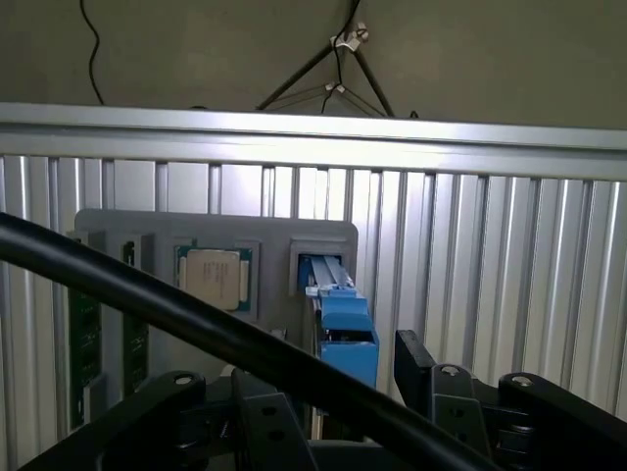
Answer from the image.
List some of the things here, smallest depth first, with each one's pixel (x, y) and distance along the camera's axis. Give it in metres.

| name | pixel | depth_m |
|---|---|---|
| blue connector | [349, 342] | 0.131 |
| computer processor chip | [213, 277] | 0.267 |
| gray plastic board | [275, 244] | 0.278 |
| black tripod | [352, 40] | 0.736 |

